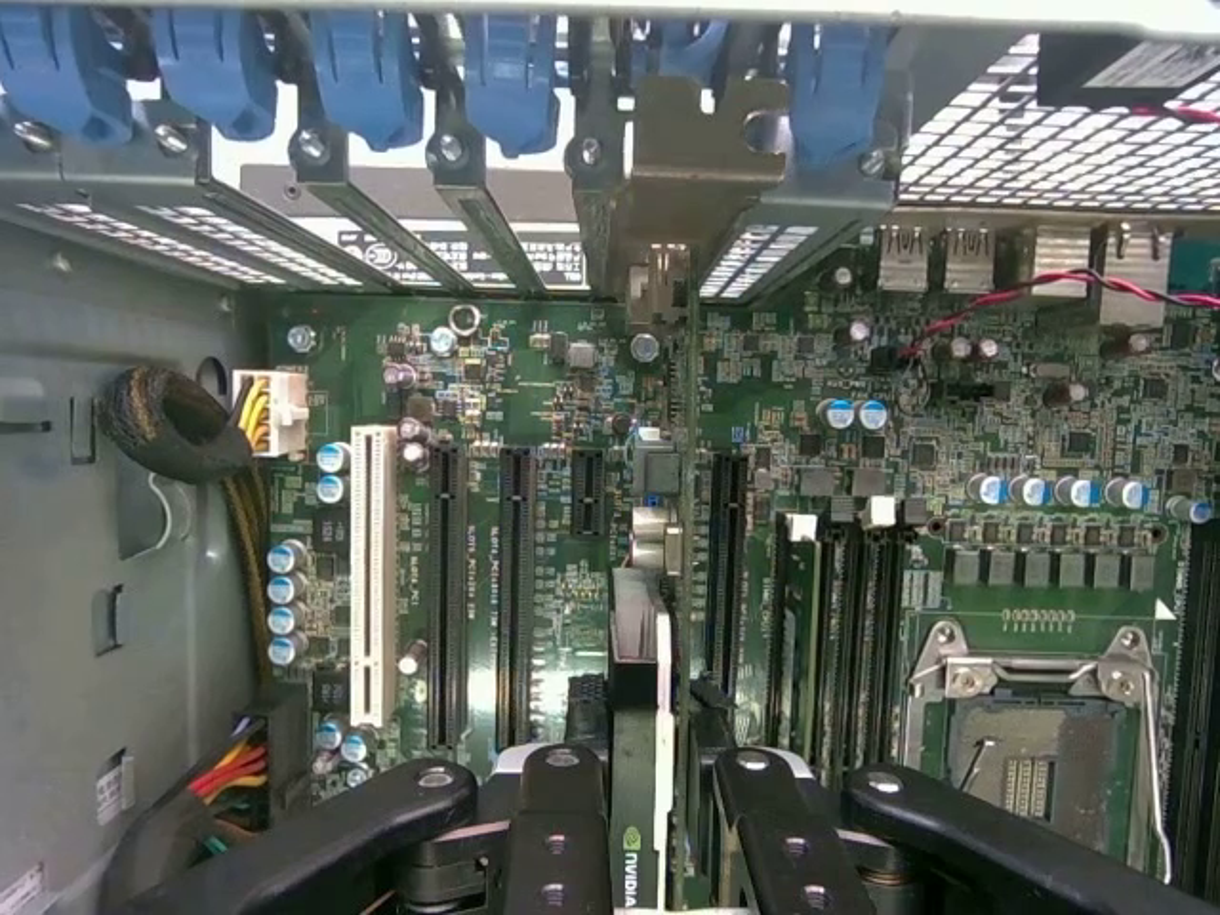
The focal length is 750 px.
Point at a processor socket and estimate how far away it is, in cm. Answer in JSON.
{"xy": [1037, 725], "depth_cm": 22.5}
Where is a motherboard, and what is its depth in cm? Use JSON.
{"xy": [479, 361], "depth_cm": 22.0}
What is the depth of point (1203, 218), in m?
0.182
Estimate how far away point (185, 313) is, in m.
0.189
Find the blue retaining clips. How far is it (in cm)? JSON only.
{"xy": [361, 75], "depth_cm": 9.4}
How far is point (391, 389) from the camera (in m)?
0.220
